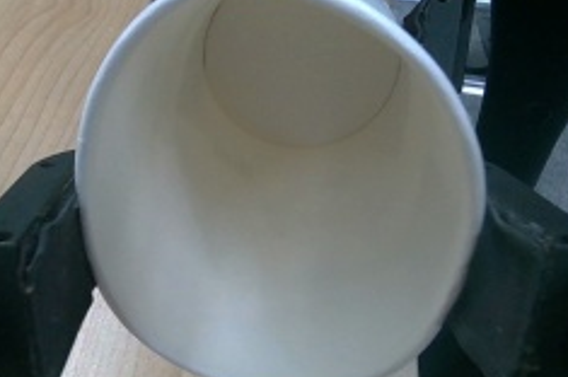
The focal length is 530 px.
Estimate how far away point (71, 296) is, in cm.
8.9
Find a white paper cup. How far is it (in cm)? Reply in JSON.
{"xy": [281, 167], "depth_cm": 14.2}
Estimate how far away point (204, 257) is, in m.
0.110
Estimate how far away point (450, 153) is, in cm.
8.5
